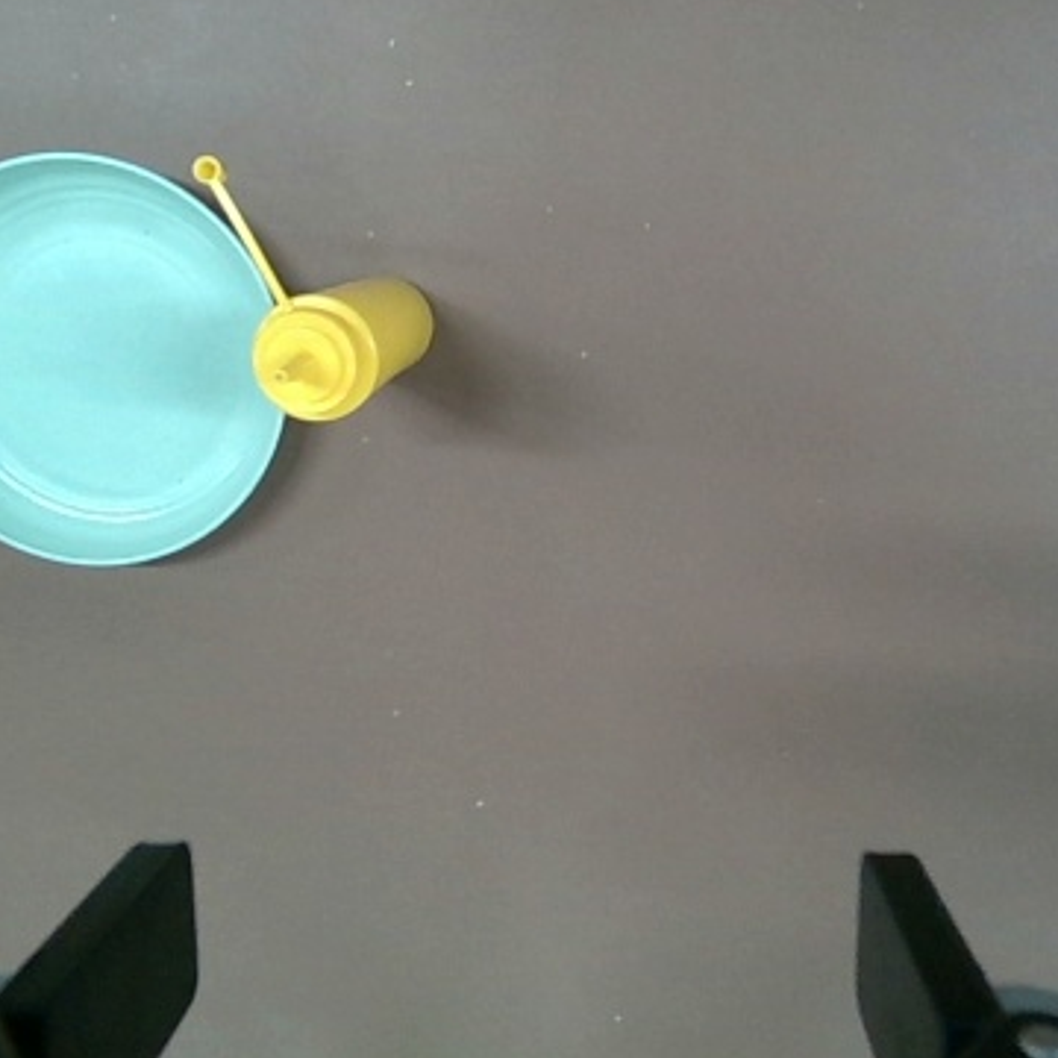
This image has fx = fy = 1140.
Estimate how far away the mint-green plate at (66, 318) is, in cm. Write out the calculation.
Real span: about 19.8 cm
Edge pixels: (55, 153), (96, 563)
Span in pixels = sqrt((96 - 55)^2 + (563 - 153)^2) = 412 px
Distance = focal length * real span / span in pixels = 1140 * 19.8 / 412 = 54.8 cm
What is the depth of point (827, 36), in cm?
53.1
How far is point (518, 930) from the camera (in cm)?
63.1
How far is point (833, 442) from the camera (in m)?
0.57
